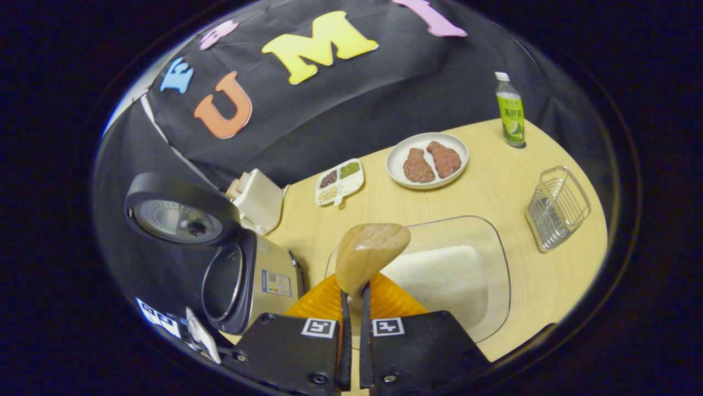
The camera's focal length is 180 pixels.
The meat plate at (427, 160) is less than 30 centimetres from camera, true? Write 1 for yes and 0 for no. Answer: 0
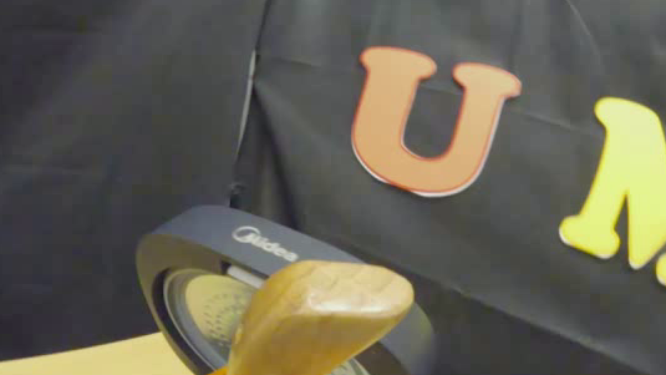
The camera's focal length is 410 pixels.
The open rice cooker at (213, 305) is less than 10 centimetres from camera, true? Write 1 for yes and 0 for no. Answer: 0
